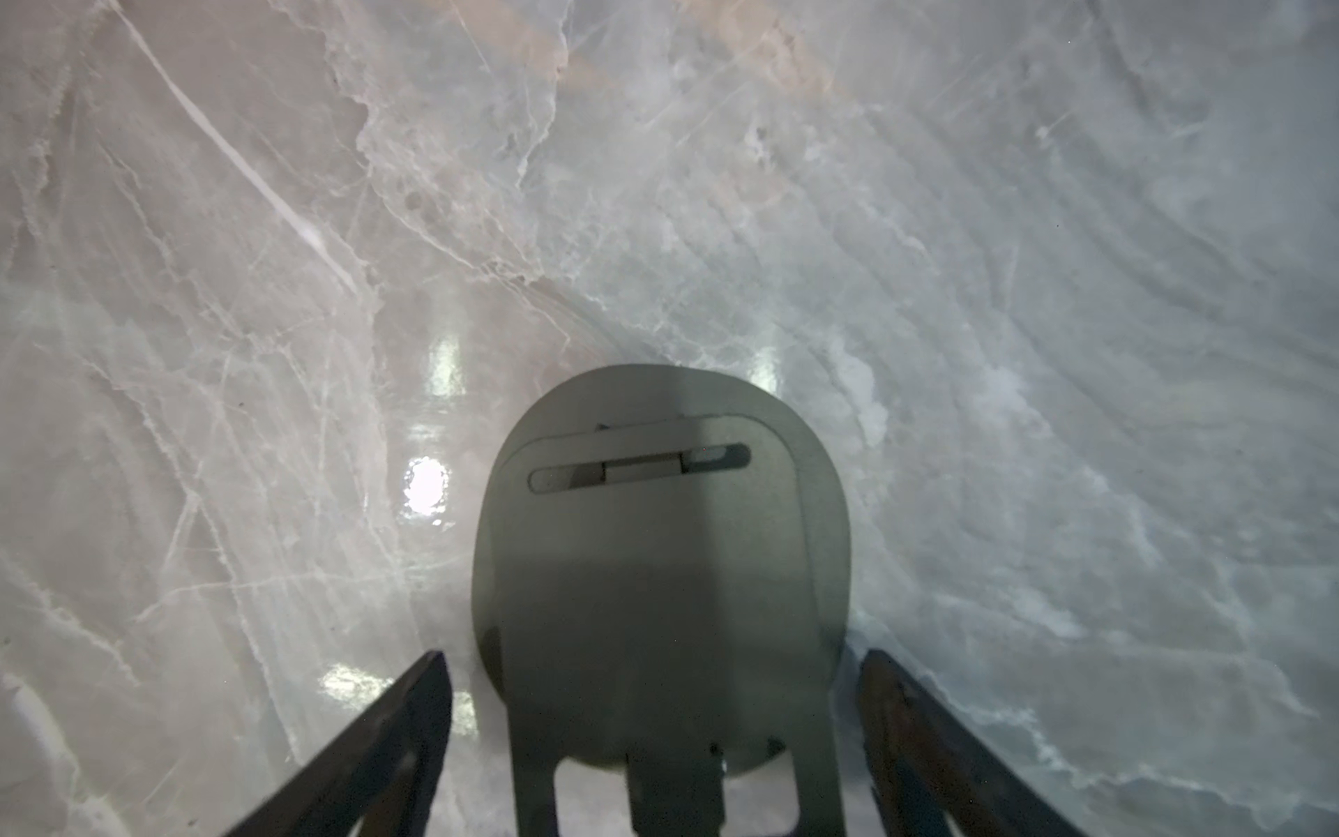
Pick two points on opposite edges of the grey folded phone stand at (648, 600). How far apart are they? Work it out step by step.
Real size ≈ 8.5 cm
Opposite edges: (471, 600), (849, 600)
Size in pixels = 849 − 471 = 378 px
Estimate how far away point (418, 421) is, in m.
0.12
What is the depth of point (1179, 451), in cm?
10.3
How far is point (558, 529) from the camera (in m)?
0.09
